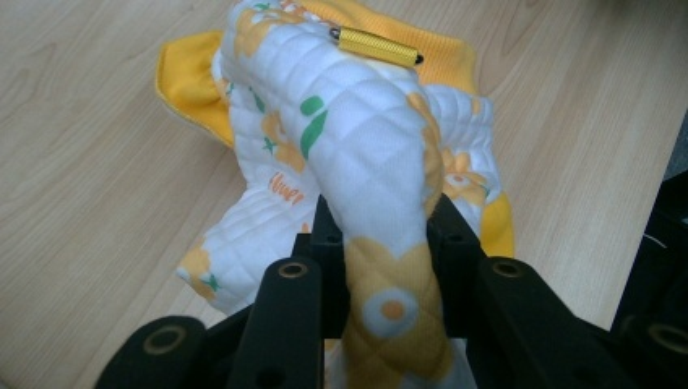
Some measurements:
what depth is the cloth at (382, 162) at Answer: It's about 7.7 cm away.
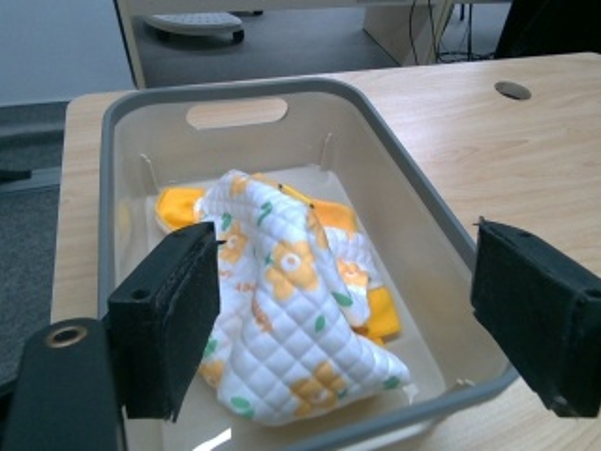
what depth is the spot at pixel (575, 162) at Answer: It's about 44.3 cm away.
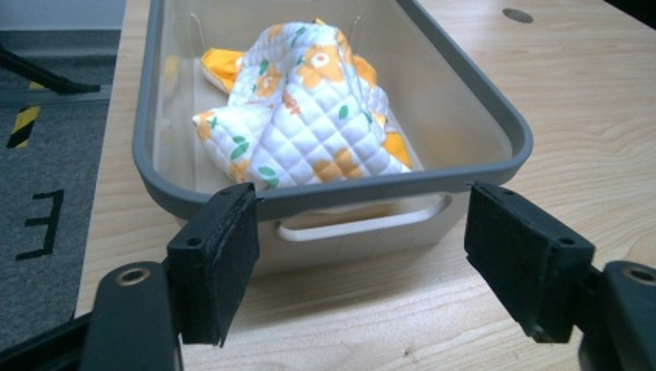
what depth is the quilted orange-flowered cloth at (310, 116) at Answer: It's about 16.7 cm away.
